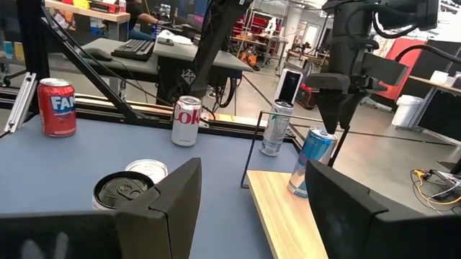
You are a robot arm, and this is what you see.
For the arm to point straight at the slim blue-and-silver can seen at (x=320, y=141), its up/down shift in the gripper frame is 10.8 centimetres down.
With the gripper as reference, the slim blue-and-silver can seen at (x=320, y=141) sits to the right.
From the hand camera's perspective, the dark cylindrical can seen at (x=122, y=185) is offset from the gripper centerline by 7.8 centimetres down.
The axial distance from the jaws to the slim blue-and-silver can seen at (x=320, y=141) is 28.8 centimetres.
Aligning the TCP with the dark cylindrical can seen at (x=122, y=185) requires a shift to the left.
